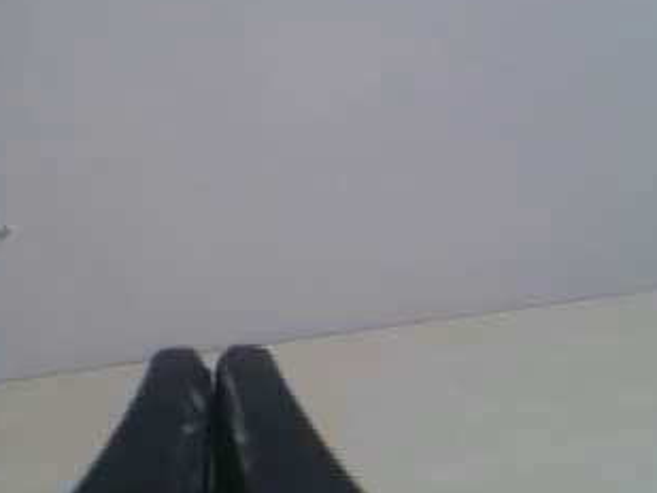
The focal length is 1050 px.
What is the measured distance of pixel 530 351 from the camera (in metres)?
0.653

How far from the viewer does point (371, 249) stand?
708mm

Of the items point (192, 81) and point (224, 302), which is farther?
point (224, 302)

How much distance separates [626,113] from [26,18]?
386mm

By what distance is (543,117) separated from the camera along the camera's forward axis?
0.652 m

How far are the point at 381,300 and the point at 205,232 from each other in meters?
0.128

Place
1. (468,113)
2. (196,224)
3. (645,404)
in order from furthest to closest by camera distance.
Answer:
(196,224) > (468,113) > (645,404)

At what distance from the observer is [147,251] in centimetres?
73.9

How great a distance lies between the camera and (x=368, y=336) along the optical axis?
0.721 metres

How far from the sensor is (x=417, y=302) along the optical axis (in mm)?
718

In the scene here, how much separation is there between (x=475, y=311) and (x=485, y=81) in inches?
6.18

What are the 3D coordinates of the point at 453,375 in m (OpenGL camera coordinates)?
(0.073, -0.075, -0.649)

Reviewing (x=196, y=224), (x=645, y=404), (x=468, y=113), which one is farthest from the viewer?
(x=196, y=224)

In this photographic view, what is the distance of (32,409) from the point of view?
0.752 metres

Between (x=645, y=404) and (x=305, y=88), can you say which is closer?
(x=645, y=404)

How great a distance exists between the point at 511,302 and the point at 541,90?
0.474ft

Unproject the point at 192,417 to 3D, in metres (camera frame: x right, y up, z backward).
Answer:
(-0.013, -0.016, -0.100)

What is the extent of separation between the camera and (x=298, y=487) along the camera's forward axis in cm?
8.9

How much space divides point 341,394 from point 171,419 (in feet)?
1.864

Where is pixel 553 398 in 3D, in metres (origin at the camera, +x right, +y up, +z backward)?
(0.121, -0.081, -0.603)

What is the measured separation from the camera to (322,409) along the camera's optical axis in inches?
25.66

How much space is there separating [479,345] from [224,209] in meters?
0.187

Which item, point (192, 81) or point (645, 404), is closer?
point (645, 404)
